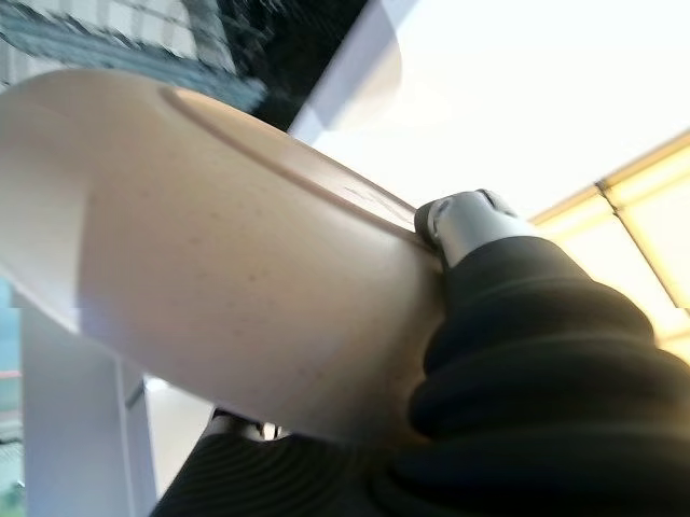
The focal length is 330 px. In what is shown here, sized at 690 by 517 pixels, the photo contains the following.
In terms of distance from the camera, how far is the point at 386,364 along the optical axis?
0.073 m

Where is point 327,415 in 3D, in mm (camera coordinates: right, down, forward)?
(-2, 32, 69)

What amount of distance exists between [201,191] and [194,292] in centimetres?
2.2

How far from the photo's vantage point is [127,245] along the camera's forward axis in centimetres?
6.6

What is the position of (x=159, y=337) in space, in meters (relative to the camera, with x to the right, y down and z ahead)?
(-0.035, 0.015, 0.066)

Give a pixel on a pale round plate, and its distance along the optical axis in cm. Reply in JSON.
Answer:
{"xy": [216, 247], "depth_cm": 6.7}

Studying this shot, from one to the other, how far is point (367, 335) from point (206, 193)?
0.046 meters

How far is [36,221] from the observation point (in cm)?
6.6

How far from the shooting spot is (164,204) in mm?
67

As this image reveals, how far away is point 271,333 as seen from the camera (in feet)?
0.222

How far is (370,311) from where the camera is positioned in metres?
0.074

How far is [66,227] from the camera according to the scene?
0.066 meters

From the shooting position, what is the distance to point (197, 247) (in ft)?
0.219

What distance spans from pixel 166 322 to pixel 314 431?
37 millimetres

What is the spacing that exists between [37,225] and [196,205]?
0.103 feet
